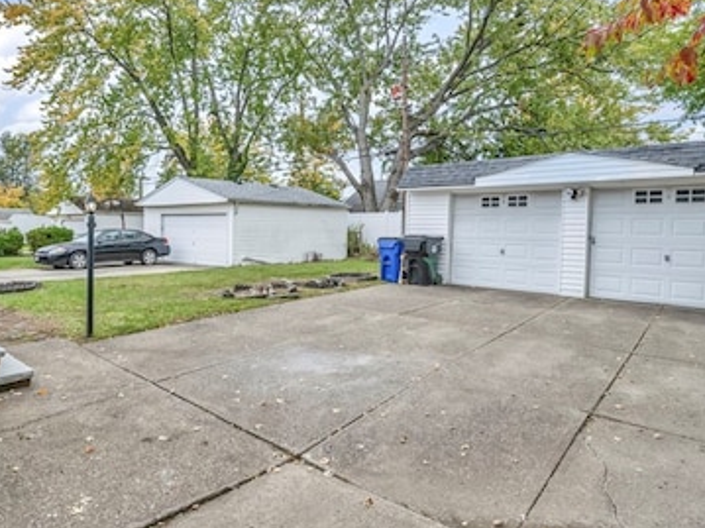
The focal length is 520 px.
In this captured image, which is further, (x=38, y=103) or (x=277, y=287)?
(x=38, y=103)

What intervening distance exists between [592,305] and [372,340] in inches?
187

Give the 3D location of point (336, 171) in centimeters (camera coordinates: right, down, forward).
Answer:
(-91, -467, 2571)

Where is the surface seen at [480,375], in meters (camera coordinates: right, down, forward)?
(1.11, 0.98, 4.87)

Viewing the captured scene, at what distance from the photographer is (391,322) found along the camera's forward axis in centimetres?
715

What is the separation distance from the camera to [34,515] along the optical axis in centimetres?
242

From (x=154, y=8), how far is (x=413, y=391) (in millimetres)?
19994

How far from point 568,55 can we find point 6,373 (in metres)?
18.6

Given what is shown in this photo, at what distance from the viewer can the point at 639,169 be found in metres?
9.02

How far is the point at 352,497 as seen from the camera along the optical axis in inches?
108

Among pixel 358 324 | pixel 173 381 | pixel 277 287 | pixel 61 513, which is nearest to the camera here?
pixel 61 513

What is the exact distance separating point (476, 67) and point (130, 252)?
13.7 m

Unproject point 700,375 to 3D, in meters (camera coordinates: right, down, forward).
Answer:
(3.13, 1.00, 5.18)

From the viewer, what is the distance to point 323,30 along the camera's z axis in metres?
20.4

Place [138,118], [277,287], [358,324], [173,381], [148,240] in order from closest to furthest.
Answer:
[173,381] → [358,324] → [277,287] → [148,240] → [138,118]

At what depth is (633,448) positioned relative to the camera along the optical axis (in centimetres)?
355

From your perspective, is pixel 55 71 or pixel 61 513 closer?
pixel 61 513

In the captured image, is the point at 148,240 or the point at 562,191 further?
the point at 148,240

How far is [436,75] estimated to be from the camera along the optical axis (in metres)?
20.3

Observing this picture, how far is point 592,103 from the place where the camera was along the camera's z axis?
20660 millimetres

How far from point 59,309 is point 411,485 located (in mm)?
6706

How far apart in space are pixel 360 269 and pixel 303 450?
35.8 ft

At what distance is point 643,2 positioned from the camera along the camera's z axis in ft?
6.67
